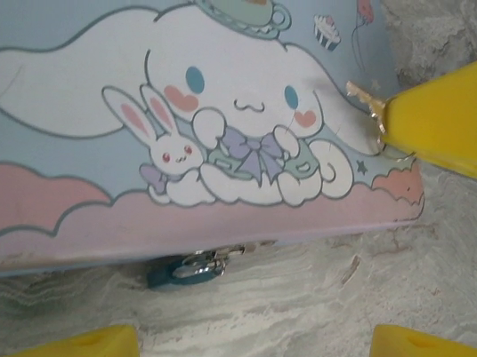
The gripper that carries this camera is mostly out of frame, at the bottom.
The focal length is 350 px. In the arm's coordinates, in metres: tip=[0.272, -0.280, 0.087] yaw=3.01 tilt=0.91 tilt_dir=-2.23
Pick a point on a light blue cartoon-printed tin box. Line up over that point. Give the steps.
Light blue cartoon-printed tin box: at (147, 129)
Spot straight below the gripper: (165, 336)
Error right in the image ≈ -0.034 m
Error up in the image ≈ 0.051 m
Image right, in the arm's axes = (cos(yaw), sin(yaw)) = (cos(3.01), sin(3.01)) = (-0.991, 0.131)
Image up, in the arm's axes = (-sin(yaw), cos(yaw)) = (-0.131, -0.991)
Move = error right × image right + error up × image up = -0.034 × (-0.991, 0.131) + 0.051 × (-0.131, -0.991) = (0.027, -0.055) m
New position = tip + move = (0.272, -0.280) + (0.027, -0.055) = (0.299, -0.335) m
Distance to move = √(0.027² + (-0.055)²) = 0.061 m
Lined up to begin with (within 0.02 m)? 0.061 ≥ 0.02, so no
